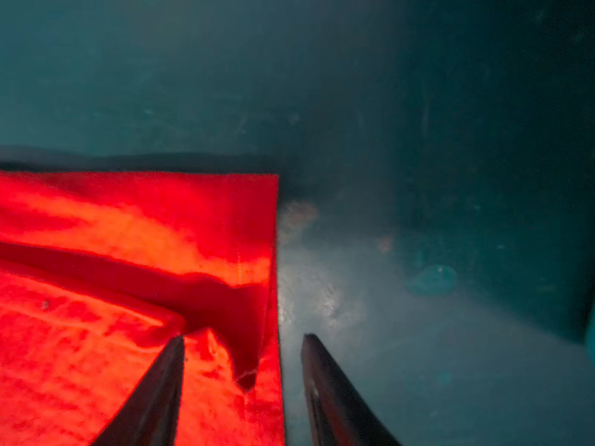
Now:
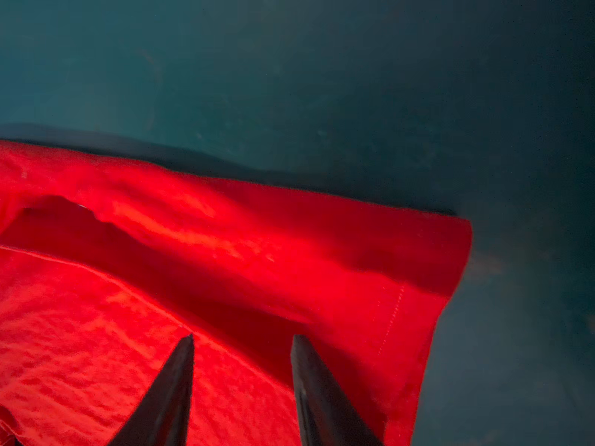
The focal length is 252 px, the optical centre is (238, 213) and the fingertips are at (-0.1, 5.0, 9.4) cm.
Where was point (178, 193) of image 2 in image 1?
[12, 194]
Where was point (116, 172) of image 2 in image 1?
out of view
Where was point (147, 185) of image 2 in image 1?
out of view
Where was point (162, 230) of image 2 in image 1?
[4, 236]
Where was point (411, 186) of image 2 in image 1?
[235, 152]
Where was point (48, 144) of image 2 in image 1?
out of view
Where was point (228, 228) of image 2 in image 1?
[75, 223]
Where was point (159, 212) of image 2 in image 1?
out of view
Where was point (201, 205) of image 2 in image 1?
[40, 202]
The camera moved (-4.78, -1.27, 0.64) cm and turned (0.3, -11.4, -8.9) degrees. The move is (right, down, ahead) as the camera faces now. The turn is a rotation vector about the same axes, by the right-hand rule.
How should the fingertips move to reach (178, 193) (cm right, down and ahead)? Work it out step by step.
Same point in image 1: (12, 194)
Lens distortion: small
With the camera's turn undone = (12, 194) rotated by (-0.3, 11.4, 8.9) degrees = (94, 171)
Shift in x = 94 − 178 = -84 px
Pixels from centre = 94 − 238 = -144 px
Depth = (focal length × move right − pixels from centre × move ahead) ÷ shift = (252 × (-4.78) − (-144) × 0.64) ÷ (-84) = (-1204.56 − (-92.16)) ÷ (-84) = -1112.4 ÷ (-84) = 13.2 cm
Right of the camera = (x − centre x) × depth ÷ focal length = (178 − 238) × 13.2 ÷ 252 = -3.1 cm
Down from the camera = (y − centre y) × depth ÷ focal length = (193 − 213) × 13.2 ÷ 252 = -1.0 cm
From the fingertips = (right, down, depth) − fingertips = (-3.1, -1.0, 13.2) − (-0.1, 5.0, 9.4) = (-3.0, -6.0, 3.8) cm
Would closing now pinch that exact spot? no
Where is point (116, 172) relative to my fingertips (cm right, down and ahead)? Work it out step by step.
Same point in image 1: out of view, so can't triangulate
Estimated depth ≈ 14.9 cm
Right of the camera = (x − centre x) × depth ÷ focal length = (116 − 238) × 14.9 ÷ 252 = -7.2 cm
Down from the camera = (y − centre y) × depth ÷ focal length = (172 − 213) × 14.9 ÷ 252 = -2.4 cm
From the fingertips = (right, down, depth) − fingertips = (-7.2, -2.4, 14.9) − (-0.1, 5.0, 9.4) = (-7.1, -7.4, 5.5) cm
Would closing now pinch that exact spot? no
